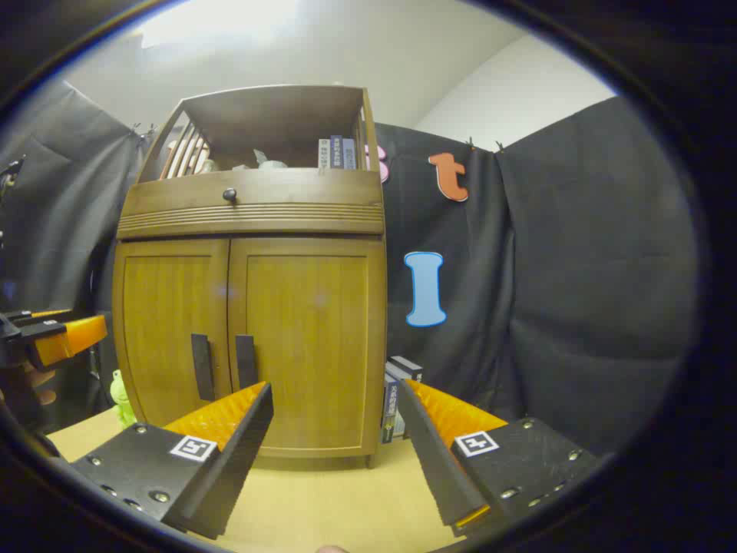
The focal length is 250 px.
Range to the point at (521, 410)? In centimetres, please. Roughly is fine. 76 centimeters
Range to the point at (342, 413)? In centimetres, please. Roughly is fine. 41 centimeters
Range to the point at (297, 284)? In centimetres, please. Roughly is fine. 41 centimeters
